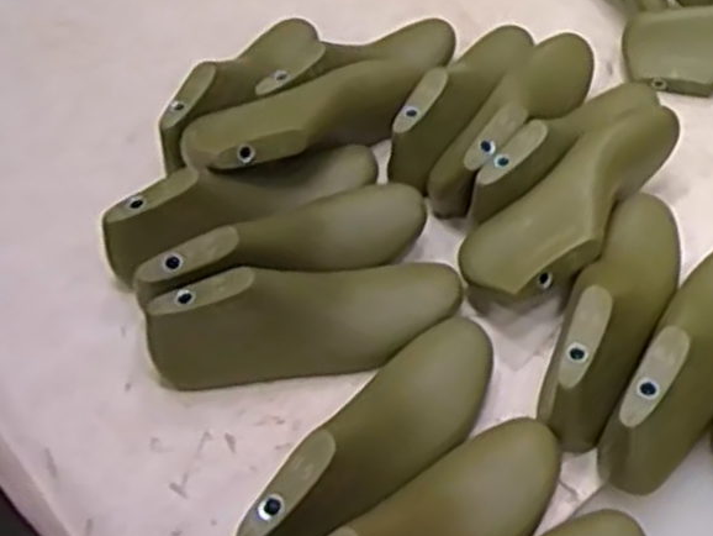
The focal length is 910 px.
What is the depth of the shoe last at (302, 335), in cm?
73.8
